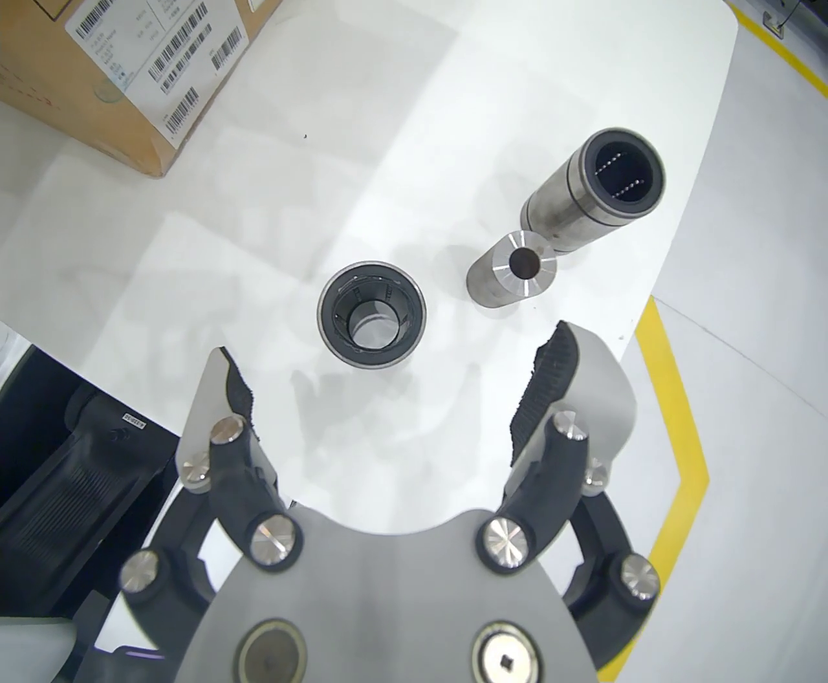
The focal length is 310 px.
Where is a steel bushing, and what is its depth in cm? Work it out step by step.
Location: (510, 267)
Endpoints: (496, 242), (525, 298)
Size in pixels = √((525 - 496)² + (298 - 242)²) = 63 px
Physical size ≈ 3.4 cm
Depth = focal length · physical size / size in pixels = 310 · 3.4 / 63 = 16.7 cm
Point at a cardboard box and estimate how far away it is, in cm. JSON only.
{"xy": [97, 76], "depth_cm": 13.7}
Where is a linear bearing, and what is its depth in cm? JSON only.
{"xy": [591, 187], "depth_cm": 15.3}
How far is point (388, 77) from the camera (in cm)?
22.6
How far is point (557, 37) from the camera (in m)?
0.235
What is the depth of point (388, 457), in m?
0.207
